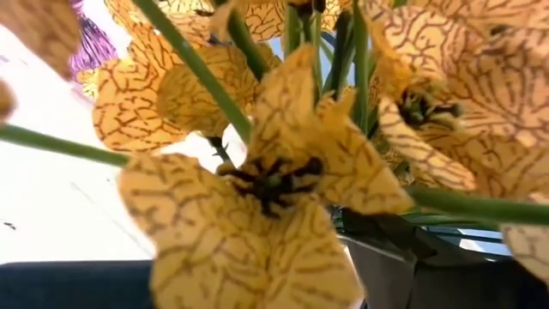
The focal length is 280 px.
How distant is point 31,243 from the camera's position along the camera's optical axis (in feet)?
0.810

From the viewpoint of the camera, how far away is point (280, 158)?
0.247 feet

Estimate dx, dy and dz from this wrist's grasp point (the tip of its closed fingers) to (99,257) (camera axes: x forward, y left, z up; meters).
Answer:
(0.150, 0.179, -0.076)

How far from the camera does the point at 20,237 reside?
24.6 cm

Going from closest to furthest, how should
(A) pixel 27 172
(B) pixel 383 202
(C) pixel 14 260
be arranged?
(B) pixel 383 202
(C) pixel 14 260
(A) pixel 27 172

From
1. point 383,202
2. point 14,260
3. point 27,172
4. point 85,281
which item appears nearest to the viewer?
point 85,281

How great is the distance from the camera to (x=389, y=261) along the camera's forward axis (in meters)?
0.077

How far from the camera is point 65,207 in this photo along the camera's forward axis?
0.266 m

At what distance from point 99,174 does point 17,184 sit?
0.067 meters

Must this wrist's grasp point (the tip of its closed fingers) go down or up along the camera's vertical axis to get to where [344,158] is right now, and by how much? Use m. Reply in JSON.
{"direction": "up", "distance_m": 0.018}

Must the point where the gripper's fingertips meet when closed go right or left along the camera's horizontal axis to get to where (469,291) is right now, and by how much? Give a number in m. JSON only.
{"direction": "right", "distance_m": 0.024}

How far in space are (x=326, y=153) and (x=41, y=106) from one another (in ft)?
1.158

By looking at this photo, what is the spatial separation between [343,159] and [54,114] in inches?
13.62

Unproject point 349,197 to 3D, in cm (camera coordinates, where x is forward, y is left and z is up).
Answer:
(7.2, -1.8, -1.1)

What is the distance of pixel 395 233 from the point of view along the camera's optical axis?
0.075 metres

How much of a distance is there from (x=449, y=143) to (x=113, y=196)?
30.0cm

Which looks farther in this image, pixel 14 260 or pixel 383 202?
pixel 14 260

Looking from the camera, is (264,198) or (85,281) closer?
(85,281)

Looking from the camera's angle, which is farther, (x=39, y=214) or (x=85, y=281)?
(x=39, y=214)

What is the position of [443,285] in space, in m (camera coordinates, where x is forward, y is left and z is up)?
(0.055, -0.033, -0.026)

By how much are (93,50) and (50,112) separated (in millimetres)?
86

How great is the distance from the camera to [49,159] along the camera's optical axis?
27.8 centimetres

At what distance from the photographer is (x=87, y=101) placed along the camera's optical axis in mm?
314

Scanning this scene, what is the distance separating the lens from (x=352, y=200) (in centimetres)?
7.1

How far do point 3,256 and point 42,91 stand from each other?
0.172 meters

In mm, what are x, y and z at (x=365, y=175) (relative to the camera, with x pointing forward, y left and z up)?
(70, -22, -5)

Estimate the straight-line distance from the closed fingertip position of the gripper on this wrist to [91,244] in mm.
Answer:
250
